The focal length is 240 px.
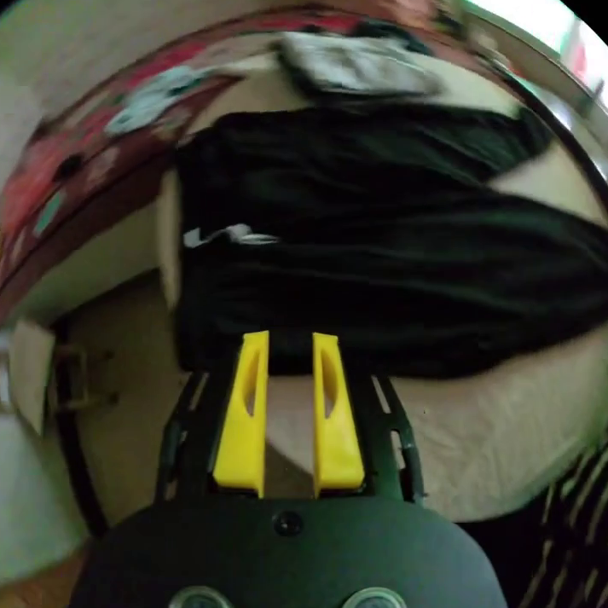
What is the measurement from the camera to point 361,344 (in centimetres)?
28.6

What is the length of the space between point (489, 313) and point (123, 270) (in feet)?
4.824

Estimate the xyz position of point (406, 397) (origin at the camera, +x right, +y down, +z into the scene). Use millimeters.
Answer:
(135, 118, 279)

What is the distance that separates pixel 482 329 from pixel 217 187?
458mm

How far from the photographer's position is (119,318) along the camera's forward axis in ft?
4.327

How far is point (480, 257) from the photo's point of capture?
1.030 feet

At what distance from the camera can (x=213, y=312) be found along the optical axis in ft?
0.973

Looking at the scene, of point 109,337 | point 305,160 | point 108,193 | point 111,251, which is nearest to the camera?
point 305,160

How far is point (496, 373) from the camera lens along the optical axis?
0.918 feet

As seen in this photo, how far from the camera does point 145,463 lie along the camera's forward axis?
3.454ft

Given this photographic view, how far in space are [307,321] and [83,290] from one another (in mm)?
1488

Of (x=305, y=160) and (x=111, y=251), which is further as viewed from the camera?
(x=111, y=251)

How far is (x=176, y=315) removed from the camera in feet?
0.981

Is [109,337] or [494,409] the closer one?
[494,409]

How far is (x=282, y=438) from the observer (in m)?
0.265

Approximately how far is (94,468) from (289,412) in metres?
1.972

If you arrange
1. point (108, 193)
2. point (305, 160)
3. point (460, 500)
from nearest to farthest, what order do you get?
point (460, 500), point (305, 160), point (108, 193)

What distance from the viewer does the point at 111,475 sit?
101.6cm

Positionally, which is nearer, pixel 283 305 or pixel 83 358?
pixel 283 305

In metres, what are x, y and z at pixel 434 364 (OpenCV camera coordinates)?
(0.176, 0.076, 0.287)

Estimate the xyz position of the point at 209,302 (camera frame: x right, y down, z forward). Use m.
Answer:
(-0.126, -0.004, 0.303)

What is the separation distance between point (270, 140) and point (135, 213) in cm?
68.5

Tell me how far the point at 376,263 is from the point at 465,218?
0.615 ft
